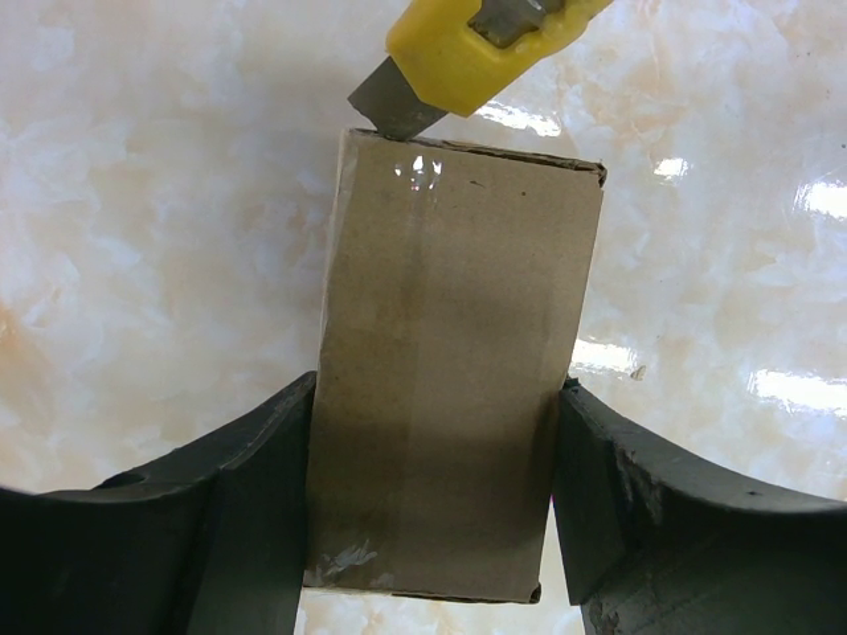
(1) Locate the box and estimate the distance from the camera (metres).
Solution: (450, 369), 0.12 m
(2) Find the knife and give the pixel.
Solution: (465, 46)
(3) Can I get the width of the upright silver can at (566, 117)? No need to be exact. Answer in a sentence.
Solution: I can't spot any upright silver can.
